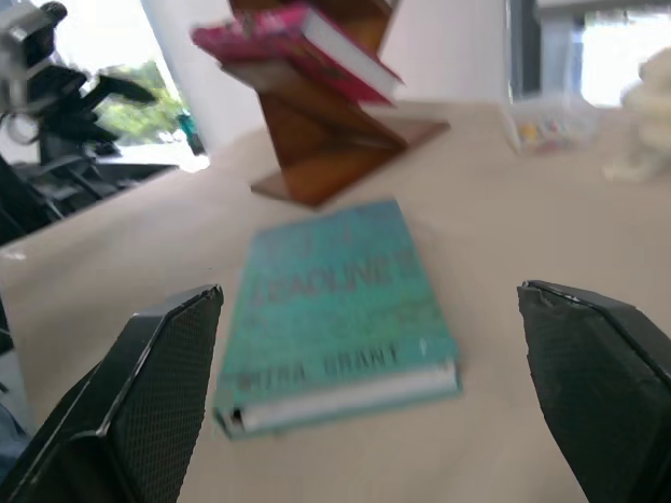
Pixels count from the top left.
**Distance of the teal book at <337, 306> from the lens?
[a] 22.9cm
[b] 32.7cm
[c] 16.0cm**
b

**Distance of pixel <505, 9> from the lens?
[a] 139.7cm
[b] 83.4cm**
b

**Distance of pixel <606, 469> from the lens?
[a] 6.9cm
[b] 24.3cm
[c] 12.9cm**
a

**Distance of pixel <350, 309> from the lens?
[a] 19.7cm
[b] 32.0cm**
b

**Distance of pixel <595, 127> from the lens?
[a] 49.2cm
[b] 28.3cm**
a

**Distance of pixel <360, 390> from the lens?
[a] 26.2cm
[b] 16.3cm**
a

